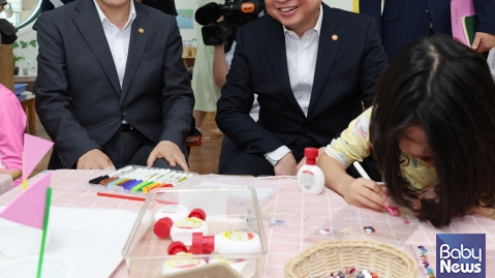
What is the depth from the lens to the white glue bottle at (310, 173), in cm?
109.3
